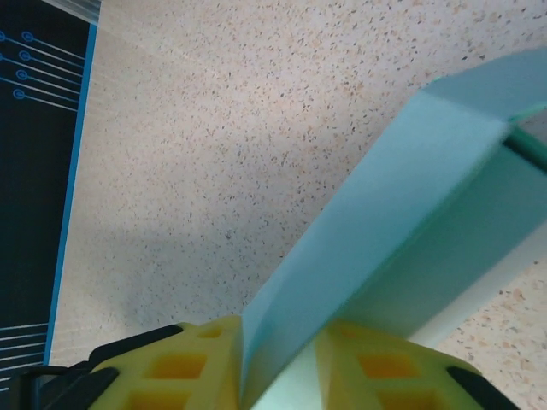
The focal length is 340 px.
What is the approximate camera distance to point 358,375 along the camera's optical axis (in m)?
0.06

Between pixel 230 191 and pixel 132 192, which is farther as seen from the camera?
pixel 132 192

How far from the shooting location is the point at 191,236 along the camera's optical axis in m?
0.33

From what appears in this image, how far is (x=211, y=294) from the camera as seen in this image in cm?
29.8

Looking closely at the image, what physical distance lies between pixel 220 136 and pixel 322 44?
0.12 m

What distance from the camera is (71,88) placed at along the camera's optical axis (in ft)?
2.21

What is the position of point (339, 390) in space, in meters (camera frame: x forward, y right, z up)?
(0.064, 0.013, -0.035)

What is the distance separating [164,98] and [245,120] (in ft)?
0.54

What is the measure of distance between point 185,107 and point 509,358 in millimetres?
350

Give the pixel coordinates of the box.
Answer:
(401, 196)

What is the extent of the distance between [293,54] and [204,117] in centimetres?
11.8

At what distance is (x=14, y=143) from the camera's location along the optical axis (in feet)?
2.00

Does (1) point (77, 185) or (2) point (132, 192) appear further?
(1) point (77, 185)

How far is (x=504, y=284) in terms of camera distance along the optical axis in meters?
0.15

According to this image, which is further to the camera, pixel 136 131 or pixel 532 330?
pixel 136 131

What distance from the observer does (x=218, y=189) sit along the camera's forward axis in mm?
310

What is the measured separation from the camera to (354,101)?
22.1cm

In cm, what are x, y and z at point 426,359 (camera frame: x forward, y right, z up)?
(6.6, 3.0, -3.0)
